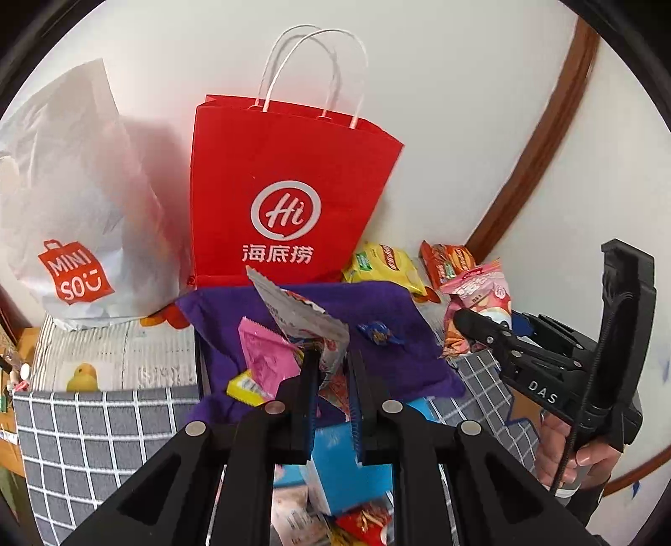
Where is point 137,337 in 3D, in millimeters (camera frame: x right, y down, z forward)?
(-259, 60, 271)

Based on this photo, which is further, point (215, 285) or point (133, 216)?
point (215, 285)

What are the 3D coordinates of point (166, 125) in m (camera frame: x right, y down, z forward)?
(-0.209, -0.212, 0.226)

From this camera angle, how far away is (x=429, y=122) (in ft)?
1.152

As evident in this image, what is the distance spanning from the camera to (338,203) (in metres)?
0.305

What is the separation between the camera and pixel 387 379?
344 mm

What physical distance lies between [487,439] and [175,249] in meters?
0.370

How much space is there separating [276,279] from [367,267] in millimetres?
167

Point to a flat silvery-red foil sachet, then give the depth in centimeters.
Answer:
(300, 318), 11.1 centimeters

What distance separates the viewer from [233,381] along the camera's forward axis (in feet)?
0.807

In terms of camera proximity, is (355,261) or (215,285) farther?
(355,261)

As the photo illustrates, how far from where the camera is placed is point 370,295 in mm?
432

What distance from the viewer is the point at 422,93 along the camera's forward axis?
0.301 m

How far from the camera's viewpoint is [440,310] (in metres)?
0.509

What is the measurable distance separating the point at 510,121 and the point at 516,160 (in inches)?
5.23

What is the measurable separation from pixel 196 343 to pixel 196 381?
48 millimetres

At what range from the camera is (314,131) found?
22.4 cm

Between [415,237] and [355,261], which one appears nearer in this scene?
[355,261]
